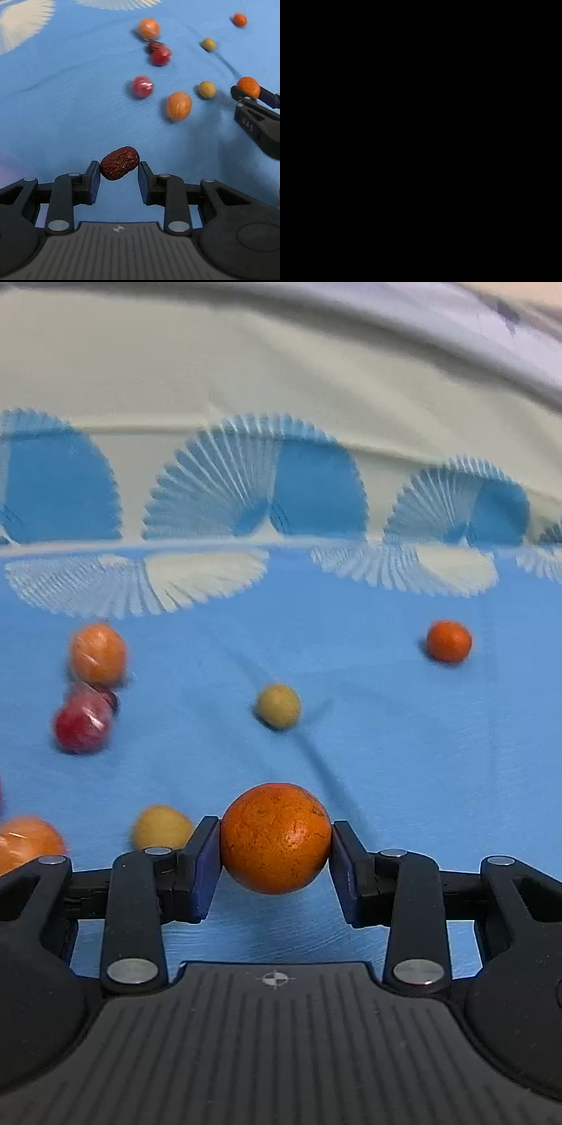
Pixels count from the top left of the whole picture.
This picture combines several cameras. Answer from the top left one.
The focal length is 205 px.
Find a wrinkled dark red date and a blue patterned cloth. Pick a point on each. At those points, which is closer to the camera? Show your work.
Wrinkled dark red date: pixel (119, 162), depth ≈ 14.6 cm
Blue patterned cloth: pixel (43, 103), depth ≈ 27.8 cm
Comparison: 14.6 < 27.8
Closer: wrinkled dark red date
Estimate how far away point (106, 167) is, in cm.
14.3
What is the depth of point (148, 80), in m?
0.274
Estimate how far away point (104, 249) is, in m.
0.050
